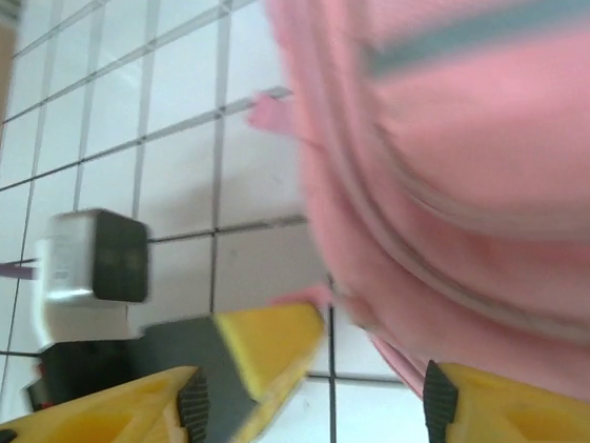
Out of the surface at <245, 53> and the surface at <75, 442>, which one is the farther away? Answer in a sentence.
The surface at <245, 53>, it's more distant.

Out of the surface at <201, 320> and the surface at <118, 227>, which one is the farther away? Answer in a sentence.
The surface at <118, 227>, it's more distant.

Out of the surface at <206, 331> and the surface at <64, 66>, which one is the farther away? Answer in a sentence.
The surface at <64, 66>, it's more distant.

What's the depth of the surface at <365, 416> in this frame? Tell me briefly.
Maybe 229 millimeters.

Not the pixel distance, the real one: how far is the surface at <118, 227> from the surface at <206, 331>? Answer in a sentence.
My estimate is 83 millimeters.

The surface at <245, 53> is how far from the surface at <75, 442>? Tell me briefly.
Approximately 325 millimeters.

